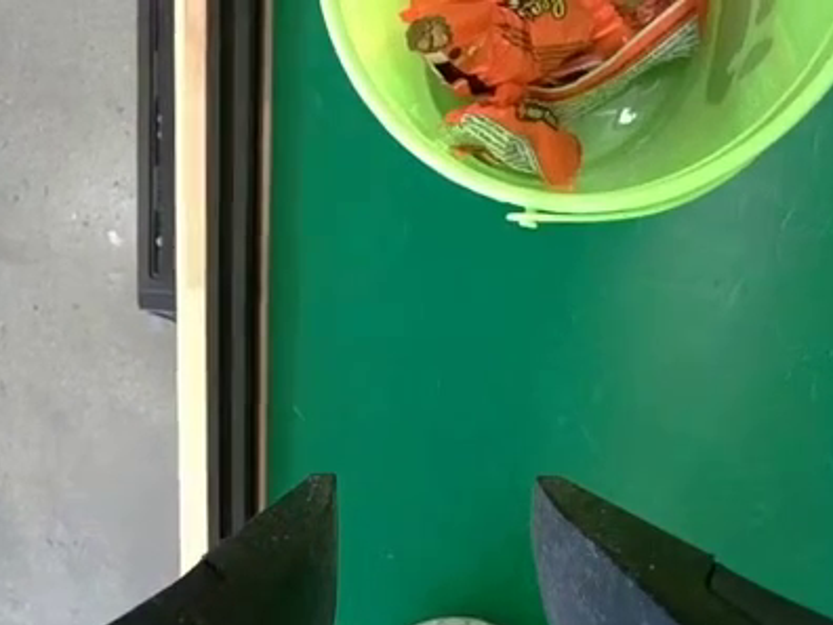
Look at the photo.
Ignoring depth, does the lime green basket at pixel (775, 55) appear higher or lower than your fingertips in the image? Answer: higher
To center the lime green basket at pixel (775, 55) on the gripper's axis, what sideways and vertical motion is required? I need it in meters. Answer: right by 0.111, then up by 0.080
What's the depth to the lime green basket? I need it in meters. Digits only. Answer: 0.206
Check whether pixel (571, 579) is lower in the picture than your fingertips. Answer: yes
